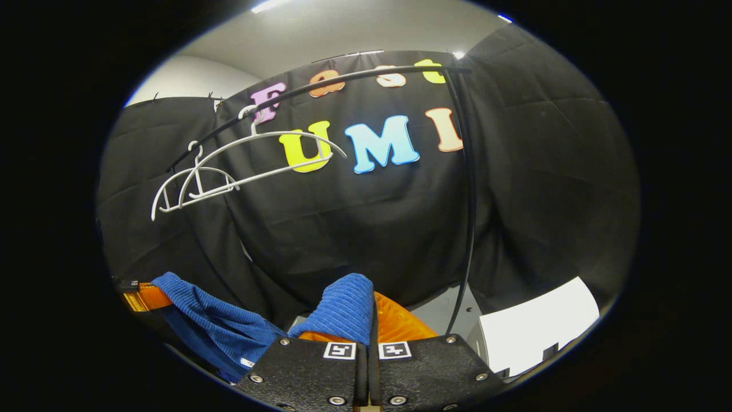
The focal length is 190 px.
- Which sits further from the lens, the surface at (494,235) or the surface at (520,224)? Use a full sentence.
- Comparing the surface at (520,224) with the surface at (494,235), the object at greater depth is the surface at (494,235).
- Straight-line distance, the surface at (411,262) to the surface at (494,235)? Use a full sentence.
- From the surface at (411,262) to the surface at (494,235) it is 65.7 centimetres.
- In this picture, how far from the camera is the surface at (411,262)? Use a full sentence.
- From the viewpoint of this photo, the surface at (411,262) is 106.5 centimetres away.
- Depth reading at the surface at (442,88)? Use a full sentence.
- The distance from the camera to the surface at (442,88) is 85.8 centimetres.
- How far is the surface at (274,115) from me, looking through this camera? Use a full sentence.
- In this image, the depth of the surface at (274,115) is roughly 96.7 centimetres.
